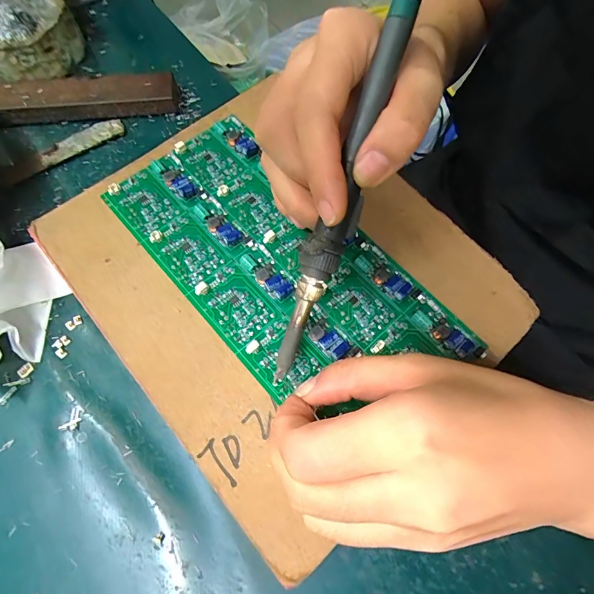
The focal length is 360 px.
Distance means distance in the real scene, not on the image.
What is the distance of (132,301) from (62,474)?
0.327ft

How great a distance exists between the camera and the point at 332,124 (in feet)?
0.481

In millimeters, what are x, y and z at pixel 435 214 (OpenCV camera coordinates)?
(93, -55, 245)

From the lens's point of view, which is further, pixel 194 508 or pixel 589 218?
pixel 589 218

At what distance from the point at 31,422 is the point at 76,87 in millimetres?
246

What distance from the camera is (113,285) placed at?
0.732 feet

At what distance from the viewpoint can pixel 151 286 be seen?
0.728 ft

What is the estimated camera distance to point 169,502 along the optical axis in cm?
19.4

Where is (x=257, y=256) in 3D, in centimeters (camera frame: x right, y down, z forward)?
(-2.4, -2.4, 21.7)

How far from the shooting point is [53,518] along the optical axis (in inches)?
7.44

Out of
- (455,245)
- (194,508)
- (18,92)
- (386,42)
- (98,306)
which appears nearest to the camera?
(386,42)

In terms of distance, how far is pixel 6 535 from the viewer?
18.6cm

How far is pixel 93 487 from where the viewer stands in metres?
0.195

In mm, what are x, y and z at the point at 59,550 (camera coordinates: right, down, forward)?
(-120, 128, 184)

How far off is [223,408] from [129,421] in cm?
5.8

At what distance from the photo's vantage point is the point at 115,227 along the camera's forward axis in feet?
0.778

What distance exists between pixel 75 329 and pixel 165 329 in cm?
6.3

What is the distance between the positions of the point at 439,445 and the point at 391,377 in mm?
41

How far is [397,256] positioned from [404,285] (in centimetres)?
3.7

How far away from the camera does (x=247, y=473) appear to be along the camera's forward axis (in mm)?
186

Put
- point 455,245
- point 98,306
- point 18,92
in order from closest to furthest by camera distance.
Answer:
point 98,306 < point 455,245 < point 18,92

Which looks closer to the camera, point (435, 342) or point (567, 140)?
point (435, 342)

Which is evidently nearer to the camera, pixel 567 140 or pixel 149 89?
pixel 567 140
